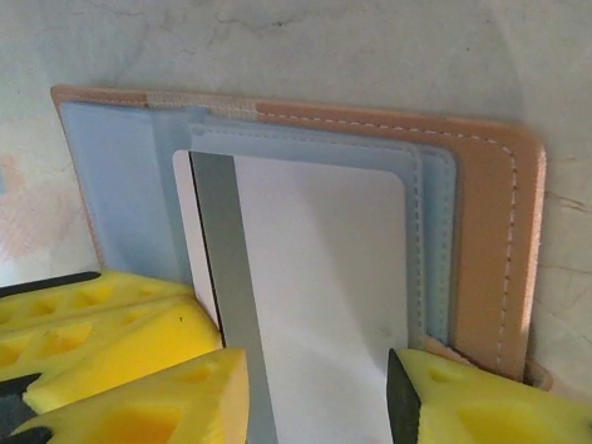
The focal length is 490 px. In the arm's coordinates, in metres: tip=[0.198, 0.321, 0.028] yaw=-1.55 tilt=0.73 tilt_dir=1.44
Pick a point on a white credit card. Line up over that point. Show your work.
White credit card: pixel (317, 262)
Going straight down, the gripper lands at: (353, 347)
Offset right in the image ≈ -0.008 m
Offset up in the image ≈ 0.017 m
Image right, in the arm's axes = (cos(yaw), sin(yaw)) = (cos(-1.55), sin(-1.55)) = (0.021, -1.000)
Image up, in the arm's axes = (-sin(yaw), cos(yaw)) = (1.000, 0.021)
Move = offset right × image right + offset up × image up = -0.008 × (0.021, -1.000) + 0.017 × (1.000, 0.021) = (0.017, 0.008) m
Goal = tip + move = (0.198, 0.321) + (0.017, 0.008) = (0.215, 0.329) m
Length of the move = √(0.017² + 0.008²) = 0.019 m
Lined up before the move (within 0.02 m)? 0.019 < 0.02, so yes
